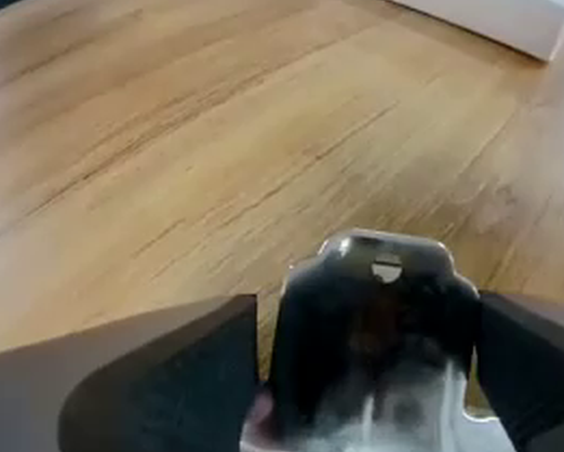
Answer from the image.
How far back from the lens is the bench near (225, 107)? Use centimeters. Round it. 20 cm, roughly.
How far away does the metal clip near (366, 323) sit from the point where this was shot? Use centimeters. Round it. 8 cm from the camera.
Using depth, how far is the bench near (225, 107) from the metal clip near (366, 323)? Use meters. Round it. Estimated: 0.17 m.
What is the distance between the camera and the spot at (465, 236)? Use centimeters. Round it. It's about 14 cm away.
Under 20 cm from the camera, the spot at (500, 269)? Yes
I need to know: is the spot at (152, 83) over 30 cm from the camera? No
